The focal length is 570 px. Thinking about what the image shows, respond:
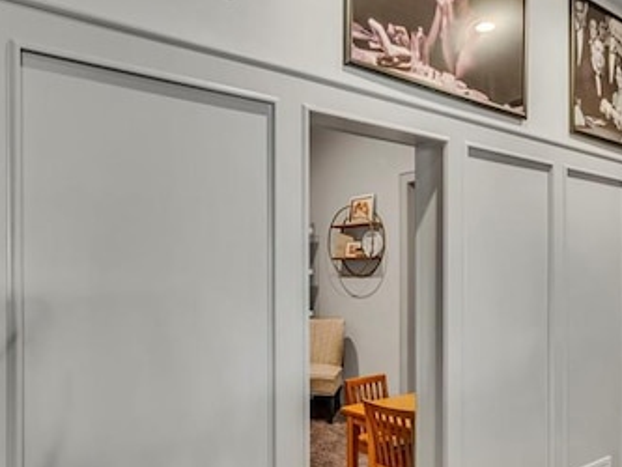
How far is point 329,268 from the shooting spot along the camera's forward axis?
5.25 meters

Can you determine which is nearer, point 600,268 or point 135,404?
point 135,404

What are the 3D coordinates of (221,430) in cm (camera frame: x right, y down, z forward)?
(-24, 53, 153)

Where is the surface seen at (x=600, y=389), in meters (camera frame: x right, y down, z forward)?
(1.44, 0.77, 2.71)

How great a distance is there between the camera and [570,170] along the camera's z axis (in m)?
2.63

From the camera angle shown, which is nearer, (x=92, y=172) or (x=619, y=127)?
(x=92, y=172)

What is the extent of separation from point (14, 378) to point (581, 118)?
8.32 ft

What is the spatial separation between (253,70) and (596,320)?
2086 millimetres

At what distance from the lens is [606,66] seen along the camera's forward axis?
283cm

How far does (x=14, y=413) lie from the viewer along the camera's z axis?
125 cm

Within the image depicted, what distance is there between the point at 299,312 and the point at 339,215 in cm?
348

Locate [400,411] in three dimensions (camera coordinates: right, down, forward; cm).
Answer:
(43, 86, 267)

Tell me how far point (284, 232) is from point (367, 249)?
3.17 meters

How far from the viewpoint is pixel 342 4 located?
1866 millimetres

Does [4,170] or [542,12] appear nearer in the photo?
[4,170]

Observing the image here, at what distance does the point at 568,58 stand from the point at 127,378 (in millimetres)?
2341

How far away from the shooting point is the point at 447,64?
215 cm

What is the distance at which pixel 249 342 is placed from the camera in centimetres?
160

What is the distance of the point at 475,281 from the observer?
86.1 inches

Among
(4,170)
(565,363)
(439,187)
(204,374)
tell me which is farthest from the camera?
(565,363)

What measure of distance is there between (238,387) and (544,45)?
6.54ft

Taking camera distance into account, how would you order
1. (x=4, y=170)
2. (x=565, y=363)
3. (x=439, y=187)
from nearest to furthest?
1. (x=4, y=170)
2. (x=439, y=187)
3. (x=565, y=363)

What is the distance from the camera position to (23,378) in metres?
1.27
